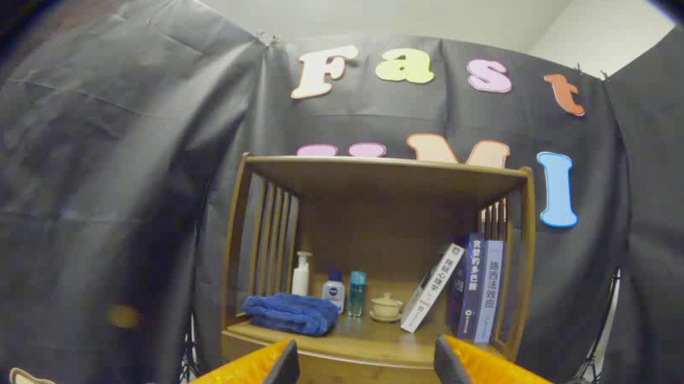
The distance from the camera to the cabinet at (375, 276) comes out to 29.3 in.
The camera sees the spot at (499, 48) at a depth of 40.7 in.
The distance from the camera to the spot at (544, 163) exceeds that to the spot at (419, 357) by 16.6 in.
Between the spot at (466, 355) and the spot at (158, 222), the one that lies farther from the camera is the spot at (158, 222).
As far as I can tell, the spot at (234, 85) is 42.0 in from the camera.
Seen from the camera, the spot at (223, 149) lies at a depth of 38.8 in.
